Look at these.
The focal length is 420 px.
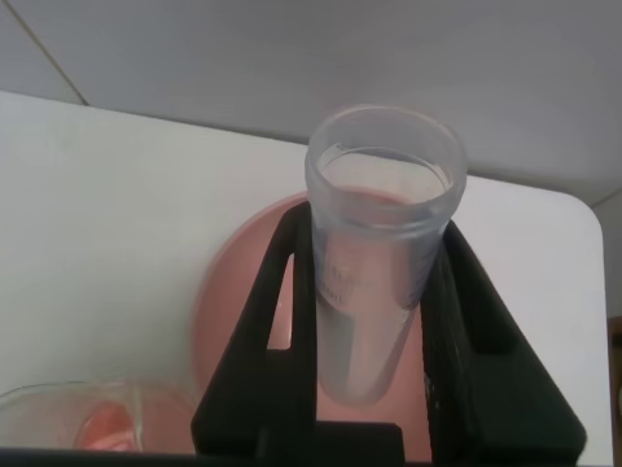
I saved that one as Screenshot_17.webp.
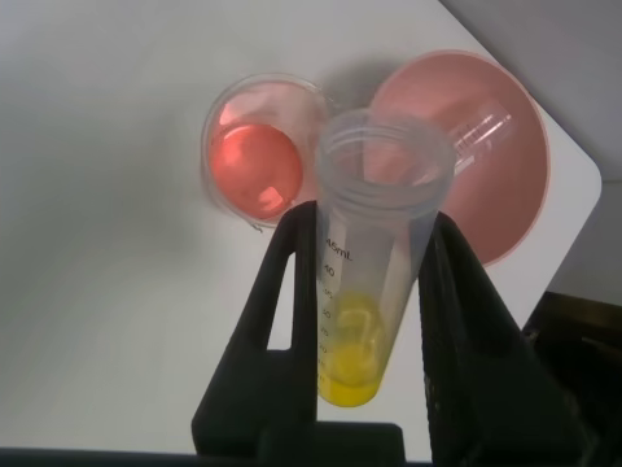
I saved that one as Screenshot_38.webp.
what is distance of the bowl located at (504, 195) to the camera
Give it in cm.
32
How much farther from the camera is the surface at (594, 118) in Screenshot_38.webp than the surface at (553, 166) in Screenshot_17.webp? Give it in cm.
7
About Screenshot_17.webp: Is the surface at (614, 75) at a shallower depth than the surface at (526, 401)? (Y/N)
N
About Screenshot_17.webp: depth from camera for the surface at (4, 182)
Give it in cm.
29
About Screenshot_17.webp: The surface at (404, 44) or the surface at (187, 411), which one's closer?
surface at (404, 44)
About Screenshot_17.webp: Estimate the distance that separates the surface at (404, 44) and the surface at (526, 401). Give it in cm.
19
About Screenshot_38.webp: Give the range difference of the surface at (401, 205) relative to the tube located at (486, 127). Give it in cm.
-22
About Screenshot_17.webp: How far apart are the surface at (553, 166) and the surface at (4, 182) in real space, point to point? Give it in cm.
38
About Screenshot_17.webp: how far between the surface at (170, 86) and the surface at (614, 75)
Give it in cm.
25
